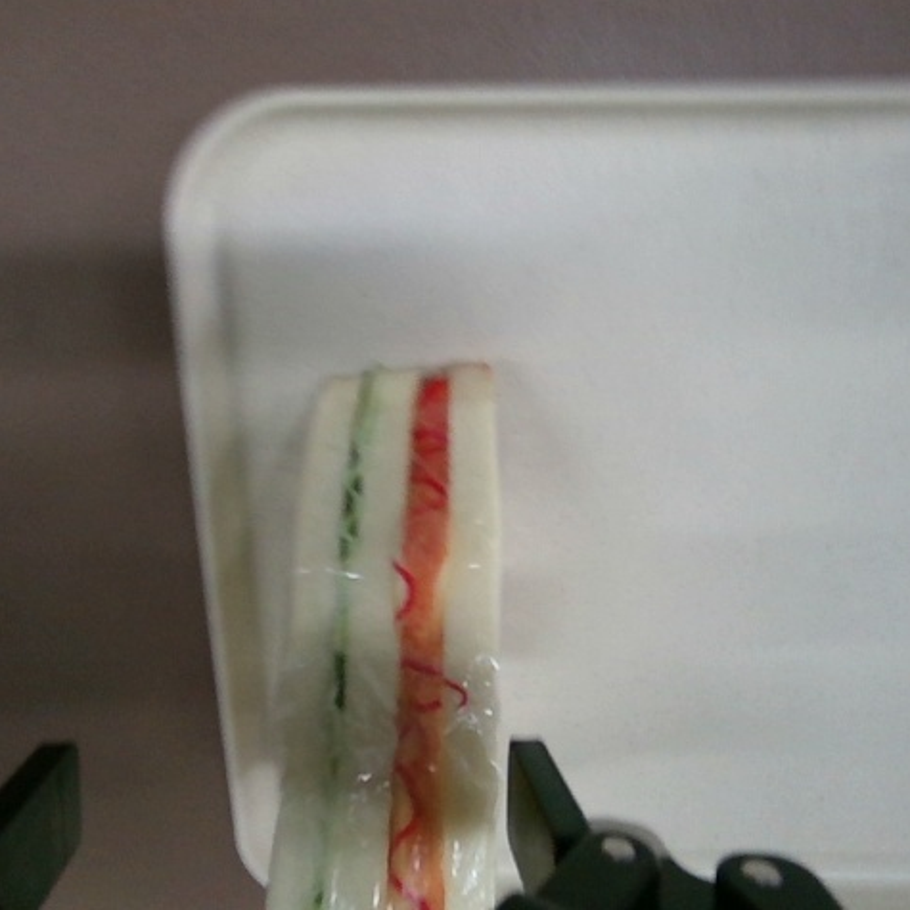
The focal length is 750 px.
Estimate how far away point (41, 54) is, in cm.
18.7
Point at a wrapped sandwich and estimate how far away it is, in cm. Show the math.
Position in the image: (391, 681)
Endpoints: (287, 634), (498, 641)
Span in the image = sqrt((498 - 287)^2 + (641 - 634)^2) = 211 px
Real span: about 4.6 cm
Depth = focal length * real span / span in the image = 750 * 4.6 / 211 = 16.4 cm
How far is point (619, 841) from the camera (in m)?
0.105
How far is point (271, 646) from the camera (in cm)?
24.0
